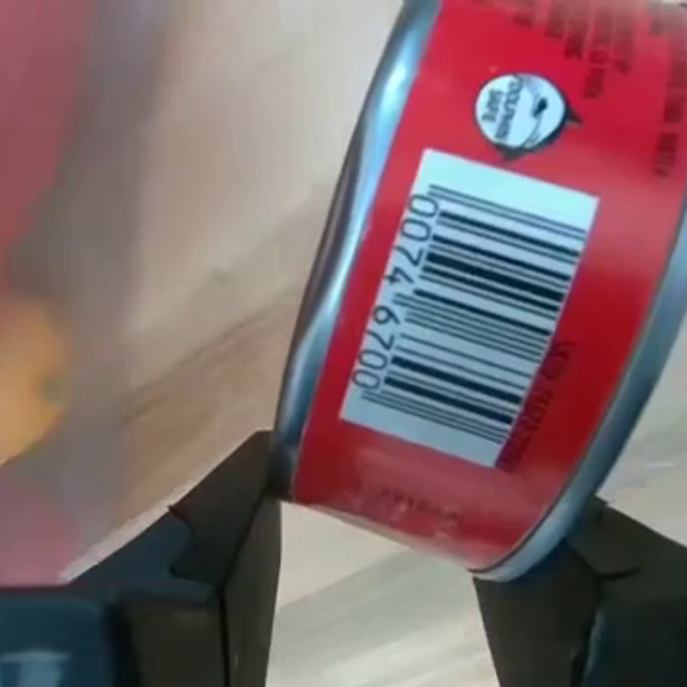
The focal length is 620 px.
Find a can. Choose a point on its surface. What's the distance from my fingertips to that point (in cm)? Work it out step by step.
Where the fingertips would meet: pixel (372, 458), depth ≈ 11.0 cm
Can: pixel (512, 256), depth ≈ 5.7 cm
Ahead = object depth - fingertip depth = 5.7 - 11.0 = -5.3 cm
Right of the fingertips ≈ 0.8 cm
Down from the fingertips ≈ -2.8 cm
Total distance = √(ahead² + right² + down²) = √((-5.3)² + 0.8² + (-2.8)²) = 6.0 cm
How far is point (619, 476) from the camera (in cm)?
13.9
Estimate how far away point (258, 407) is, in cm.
16.6
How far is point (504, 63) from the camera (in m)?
0.057
